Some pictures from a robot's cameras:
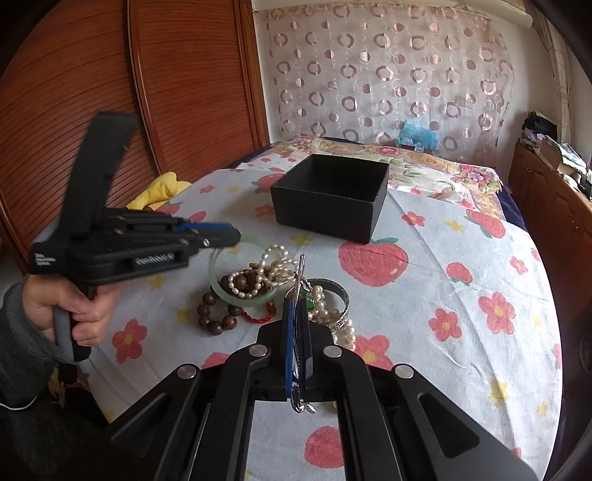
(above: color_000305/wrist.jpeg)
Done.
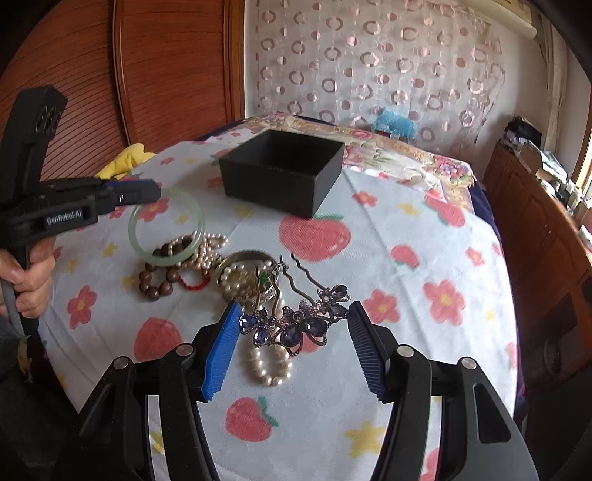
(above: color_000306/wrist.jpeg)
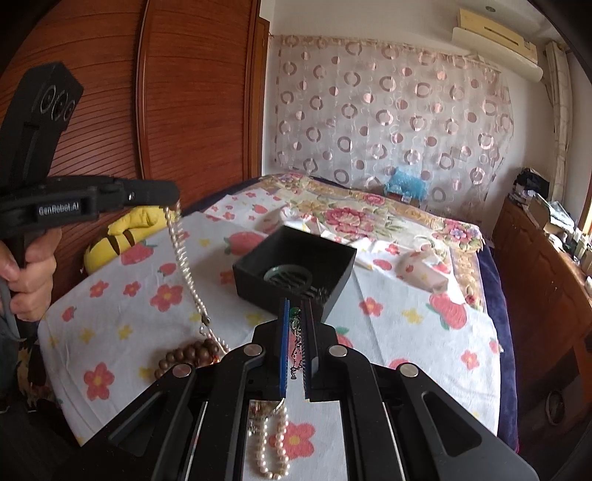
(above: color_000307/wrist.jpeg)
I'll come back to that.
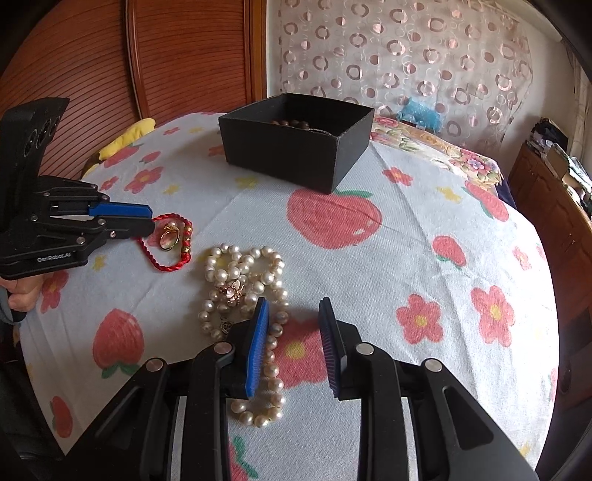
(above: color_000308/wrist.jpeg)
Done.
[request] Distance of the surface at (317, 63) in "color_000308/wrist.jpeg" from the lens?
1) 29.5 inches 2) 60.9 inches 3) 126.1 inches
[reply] 2) 60.9 inches
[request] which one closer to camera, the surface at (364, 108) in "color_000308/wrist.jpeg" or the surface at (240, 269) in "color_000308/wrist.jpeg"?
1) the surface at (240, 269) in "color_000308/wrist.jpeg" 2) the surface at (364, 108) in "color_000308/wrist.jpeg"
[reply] 1) the surface at (240, 269) in "color_000308/wrist.jpeg"
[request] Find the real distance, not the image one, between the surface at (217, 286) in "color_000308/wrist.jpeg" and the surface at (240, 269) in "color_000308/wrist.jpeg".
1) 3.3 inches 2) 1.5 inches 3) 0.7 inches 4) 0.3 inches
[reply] 3) 0.7 inches
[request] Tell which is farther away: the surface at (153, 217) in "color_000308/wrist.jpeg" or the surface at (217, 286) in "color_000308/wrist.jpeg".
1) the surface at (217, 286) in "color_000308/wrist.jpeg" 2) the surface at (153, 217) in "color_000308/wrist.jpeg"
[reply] 2) the surface at (153, 217) in "color_000308/wrist.jpeg"
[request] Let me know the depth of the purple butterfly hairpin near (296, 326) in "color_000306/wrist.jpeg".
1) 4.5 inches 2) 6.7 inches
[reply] 1) 4.5 inches
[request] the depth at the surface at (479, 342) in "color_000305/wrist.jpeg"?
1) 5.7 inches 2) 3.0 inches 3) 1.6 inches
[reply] 1) 5.7 inches
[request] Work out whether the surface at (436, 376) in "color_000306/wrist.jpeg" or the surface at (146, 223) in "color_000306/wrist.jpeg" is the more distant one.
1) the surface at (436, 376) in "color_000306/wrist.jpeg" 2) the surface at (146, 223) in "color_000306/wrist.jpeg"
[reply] 2) the surface at (146, 223) in "color_000306/wrist.jpeg"
